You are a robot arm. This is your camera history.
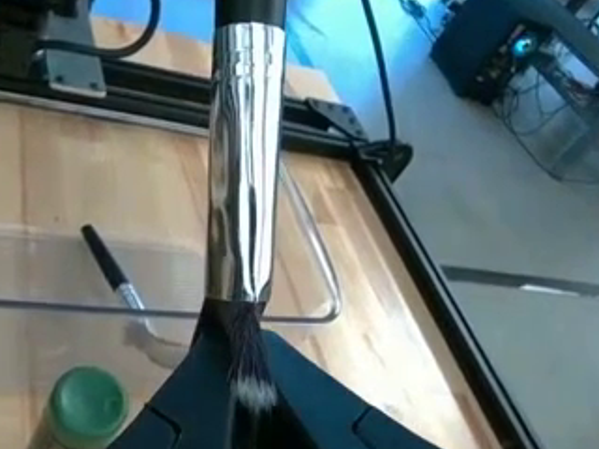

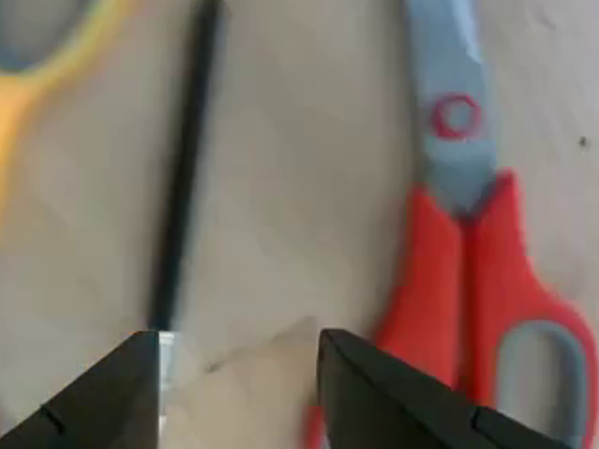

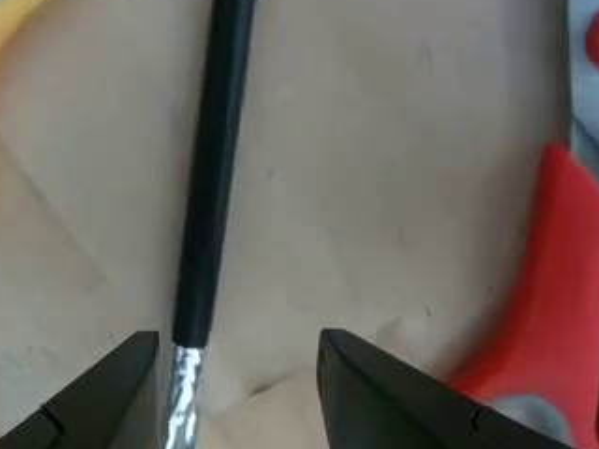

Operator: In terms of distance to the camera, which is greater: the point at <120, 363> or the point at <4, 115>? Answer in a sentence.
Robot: For the point at <120, 363> versus the point at <4, 115>, the deeper object is the point at <4, 115>.
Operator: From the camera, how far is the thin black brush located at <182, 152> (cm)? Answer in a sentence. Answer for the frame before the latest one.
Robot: The camera is separated from the thin black brush located at <182, 152> by 15.1 cm.
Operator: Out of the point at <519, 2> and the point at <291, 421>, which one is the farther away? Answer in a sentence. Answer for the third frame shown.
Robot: Looking at the point at <519, 2> and the point at <291, 421>, the one further back is the point at <291, 421>.
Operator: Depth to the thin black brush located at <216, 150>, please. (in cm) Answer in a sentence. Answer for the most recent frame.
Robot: Measured from the camera, the thin black brush located at <216, 150> is 11.0 cm away.
